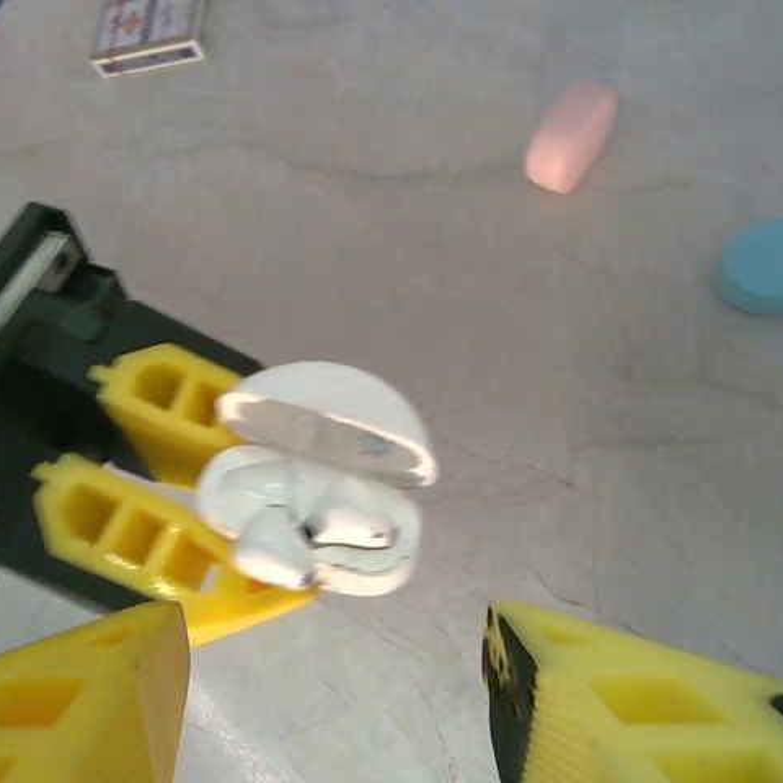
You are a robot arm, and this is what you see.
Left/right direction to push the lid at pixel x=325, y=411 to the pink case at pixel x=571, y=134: right.
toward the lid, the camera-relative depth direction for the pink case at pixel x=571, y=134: closer
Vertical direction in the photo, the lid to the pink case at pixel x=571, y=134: up.
